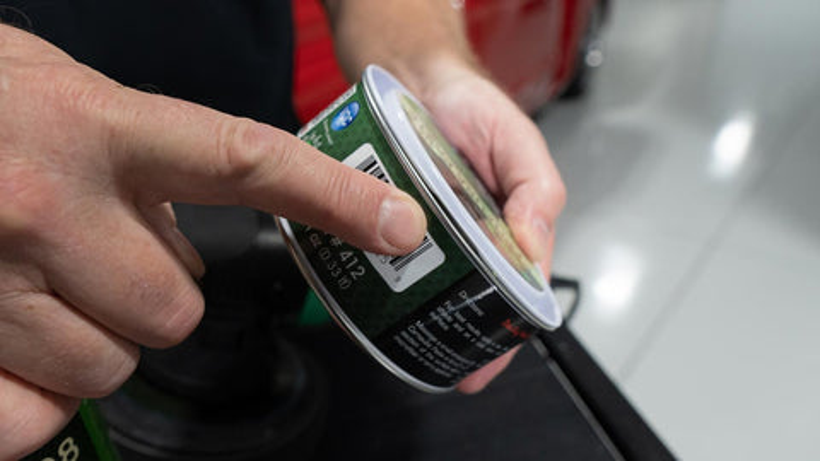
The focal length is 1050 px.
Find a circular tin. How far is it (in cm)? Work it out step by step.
Position in the image: (436, 275)
Opposite edges: (347, 91), (477, 367)
Size in the image = √((477 − 347)² + (367 − 91)²) = 305 px
Actual size ≈ 10.1 cm
Depth = focal length × actual size ÷ size in the image = 1050 × 10.1 ÷ 305 = 34.8 cm
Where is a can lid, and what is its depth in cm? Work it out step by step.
Position in the image: (458, 198)
Opposite edges: (366, 69), (550, 328)
Size in the image = √((550 − 366)² + (328 − 69)²) = 318 px
Actual size ≈ 10.8 cm
Depth = focal length × actual size ÷ size in the image = 1050 × 10.8 ÷ 318 = 35.7 cm
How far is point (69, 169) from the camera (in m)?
0.277
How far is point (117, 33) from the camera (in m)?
0.471
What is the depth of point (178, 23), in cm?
49.0
